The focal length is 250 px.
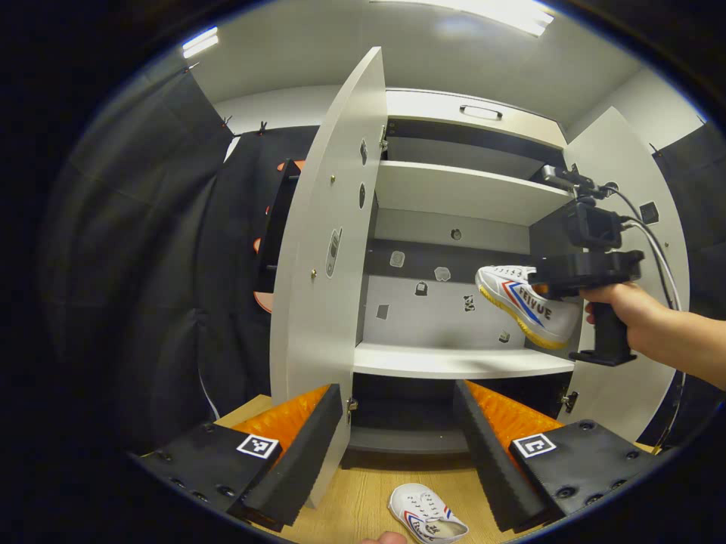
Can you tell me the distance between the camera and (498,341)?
1.919 feet

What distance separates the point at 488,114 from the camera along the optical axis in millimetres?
454

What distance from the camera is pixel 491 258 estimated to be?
631mm

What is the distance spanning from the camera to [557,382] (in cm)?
36.9

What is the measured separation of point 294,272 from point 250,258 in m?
1.115

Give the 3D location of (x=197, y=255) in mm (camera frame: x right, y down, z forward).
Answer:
(-854, -100, 1028)

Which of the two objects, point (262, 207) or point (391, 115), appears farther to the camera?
point (262, 207)

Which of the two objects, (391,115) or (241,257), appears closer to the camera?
(391,115)

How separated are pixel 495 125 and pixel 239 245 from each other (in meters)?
1.227

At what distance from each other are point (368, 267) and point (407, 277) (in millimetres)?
111

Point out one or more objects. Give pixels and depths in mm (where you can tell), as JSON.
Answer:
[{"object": "shoe cabinet", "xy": [459, 227], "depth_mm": 658}, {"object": "white shoe", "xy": [528, 302]}]

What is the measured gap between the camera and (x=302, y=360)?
0.603ft

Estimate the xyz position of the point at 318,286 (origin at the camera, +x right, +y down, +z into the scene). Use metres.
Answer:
(-0.041, 0.015, 0.219)

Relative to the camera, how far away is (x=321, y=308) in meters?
0.228

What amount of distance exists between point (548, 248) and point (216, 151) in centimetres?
180.8

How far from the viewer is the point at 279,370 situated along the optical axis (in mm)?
156

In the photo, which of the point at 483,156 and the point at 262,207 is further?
the point at 262,207

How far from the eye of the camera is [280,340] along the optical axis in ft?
0.523
